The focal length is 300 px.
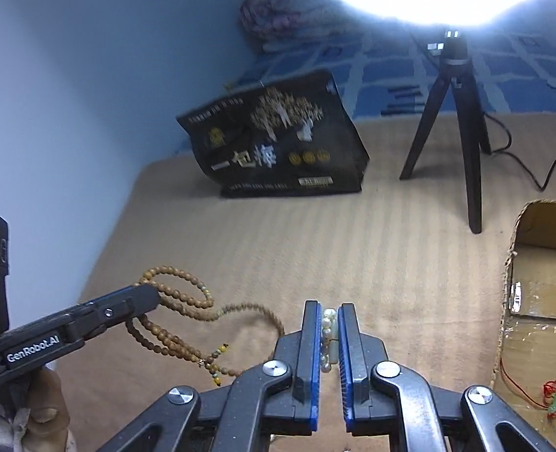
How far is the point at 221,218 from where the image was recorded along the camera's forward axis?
0.46 meters

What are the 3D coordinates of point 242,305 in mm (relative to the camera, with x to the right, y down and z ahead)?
(-42, 91, 337)

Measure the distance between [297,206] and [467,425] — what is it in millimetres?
366

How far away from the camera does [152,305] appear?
0.614 feet

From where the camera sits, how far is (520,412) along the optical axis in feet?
0.47

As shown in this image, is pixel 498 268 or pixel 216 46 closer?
pixel 498 268

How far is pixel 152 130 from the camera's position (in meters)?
0.69

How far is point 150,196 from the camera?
1.969 ft

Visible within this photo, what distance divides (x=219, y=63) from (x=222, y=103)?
64.4cm

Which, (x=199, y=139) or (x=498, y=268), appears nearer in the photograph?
(x=498, y=268)

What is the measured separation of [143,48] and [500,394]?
2.997 ft

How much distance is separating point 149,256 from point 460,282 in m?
0.46

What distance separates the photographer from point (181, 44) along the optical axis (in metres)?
0.72

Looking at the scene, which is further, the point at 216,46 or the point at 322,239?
the point at 216,46

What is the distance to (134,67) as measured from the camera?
61.1 cm

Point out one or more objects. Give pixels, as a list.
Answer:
- white pearl necklace (329, 332)
- open cardboard box (513, 263)

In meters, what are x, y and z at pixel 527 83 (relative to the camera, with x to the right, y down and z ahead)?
(0.470, -0.288, 0.386)

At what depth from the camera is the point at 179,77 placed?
29.25 inches
